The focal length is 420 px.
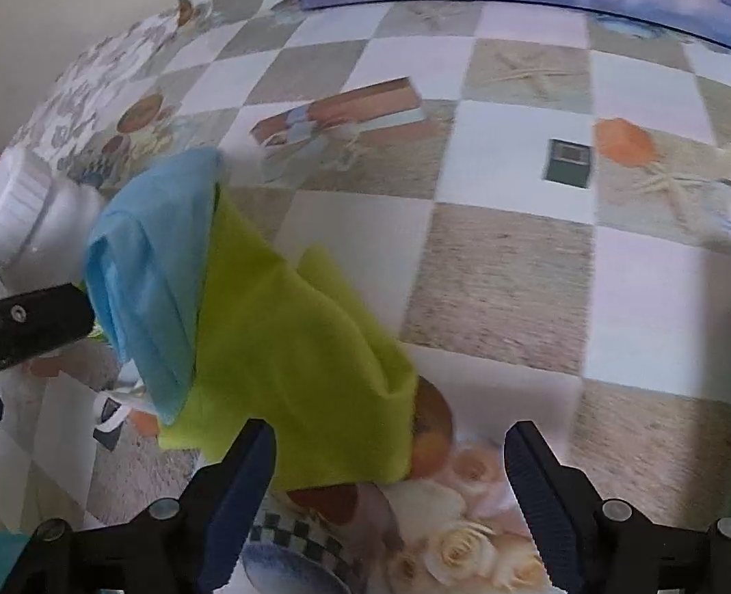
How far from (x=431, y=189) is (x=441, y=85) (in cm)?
6.9

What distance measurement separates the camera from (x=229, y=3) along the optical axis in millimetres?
315

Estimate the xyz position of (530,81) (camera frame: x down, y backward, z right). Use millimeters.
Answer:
(-111, -182, 83)

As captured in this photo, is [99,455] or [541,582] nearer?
[541,582]

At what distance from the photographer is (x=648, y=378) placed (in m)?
0.12

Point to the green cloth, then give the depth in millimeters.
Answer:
[297, 353], 137 millimeters

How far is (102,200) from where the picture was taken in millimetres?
146

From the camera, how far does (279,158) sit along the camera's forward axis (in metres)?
0.20

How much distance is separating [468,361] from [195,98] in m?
0.26

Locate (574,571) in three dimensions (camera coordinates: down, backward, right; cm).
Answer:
(5.1, -5.8, 3.8)

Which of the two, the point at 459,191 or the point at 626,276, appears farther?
the point at 459,191

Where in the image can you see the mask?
(153, 277)

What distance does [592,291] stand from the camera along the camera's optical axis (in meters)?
0.14

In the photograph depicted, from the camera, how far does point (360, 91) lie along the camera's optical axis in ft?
0.69

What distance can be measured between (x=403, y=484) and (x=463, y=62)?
0.21 metres

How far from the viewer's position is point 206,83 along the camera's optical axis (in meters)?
0.26

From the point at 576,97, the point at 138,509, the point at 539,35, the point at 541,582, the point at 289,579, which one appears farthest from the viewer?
the point at 539,35

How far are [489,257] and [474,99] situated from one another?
8.9 cm

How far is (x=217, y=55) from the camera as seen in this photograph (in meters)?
0.28
